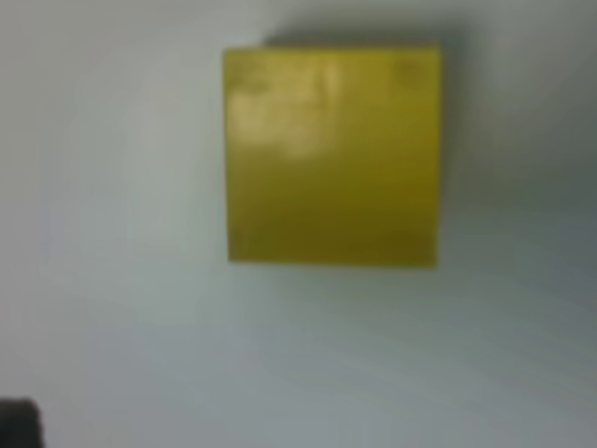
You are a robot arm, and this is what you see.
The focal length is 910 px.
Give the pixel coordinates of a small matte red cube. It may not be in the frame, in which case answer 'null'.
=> null
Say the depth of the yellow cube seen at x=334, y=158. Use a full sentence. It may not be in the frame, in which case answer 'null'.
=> The z-distance from the camera to the yellow cube seen at x=334, y=158 is 165 millimetres.
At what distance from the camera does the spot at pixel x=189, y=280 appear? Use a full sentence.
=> In camera coordinates, the spot at pixel x=189, y=280 has a depth of 213 millimetres.
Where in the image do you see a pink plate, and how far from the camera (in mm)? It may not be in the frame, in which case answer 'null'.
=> null
